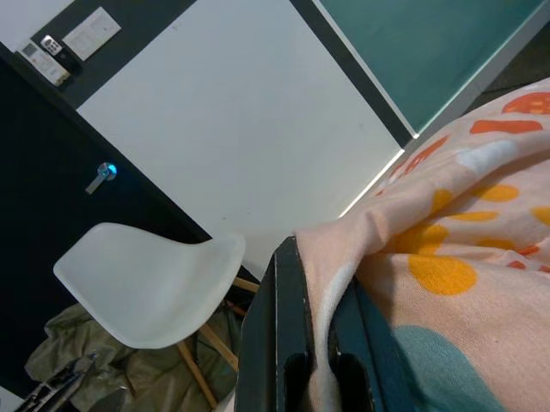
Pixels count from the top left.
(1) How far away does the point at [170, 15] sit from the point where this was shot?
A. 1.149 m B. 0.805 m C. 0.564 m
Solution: A. 1.149 m
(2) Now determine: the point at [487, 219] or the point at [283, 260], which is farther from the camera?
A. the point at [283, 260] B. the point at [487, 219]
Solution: B. the point at [487, 219]
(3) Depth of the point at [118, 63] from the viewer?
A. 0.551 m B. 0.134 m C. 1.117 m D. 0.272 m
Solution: C. 1.117 m
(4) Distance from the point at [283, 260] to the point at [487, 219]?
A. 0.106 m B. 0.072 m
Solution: B. 0.072 m
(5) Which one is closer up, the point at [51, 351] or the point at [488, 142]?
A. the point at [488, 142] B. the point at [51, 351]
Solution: A. the point at [488, 142]
